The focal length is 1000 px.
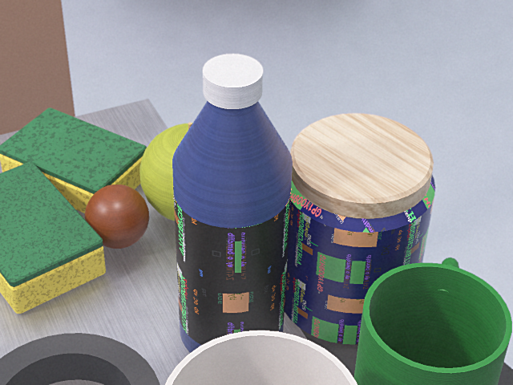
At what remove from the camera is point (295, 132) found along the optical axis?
6.752 ft

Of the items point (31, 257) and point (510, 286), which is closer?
point (31, 257)

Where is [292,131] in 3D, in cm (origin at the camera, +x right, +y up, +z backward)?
(7.3, 12.6, -206.2)

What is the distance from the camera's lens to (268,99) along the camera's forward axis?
2.146 metres

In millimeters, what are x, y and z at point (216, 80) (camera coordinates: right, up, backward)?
(-20, 55, -493)

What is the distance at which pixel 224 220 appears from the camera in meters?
0.523

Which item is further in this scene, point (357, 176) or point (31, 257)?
point (31, 257)

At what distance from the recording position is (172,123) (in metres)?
2.072

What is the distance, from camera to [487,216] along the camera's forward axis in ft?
6.150

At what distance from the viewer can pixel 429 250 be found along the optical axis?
180.1cm

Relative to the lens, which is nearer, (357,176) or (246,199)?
(246,199)

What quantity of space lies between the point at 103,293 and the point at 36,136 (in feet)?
0.466

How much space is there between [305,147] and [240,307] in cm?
9.8

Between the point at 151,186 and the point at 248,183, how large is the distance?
6.50 inches

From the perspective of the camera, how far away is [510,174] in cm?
196.9

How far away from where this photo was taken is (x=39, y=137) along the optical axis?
2.361 feet

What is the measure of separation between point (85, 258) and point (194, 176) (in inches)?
5.93

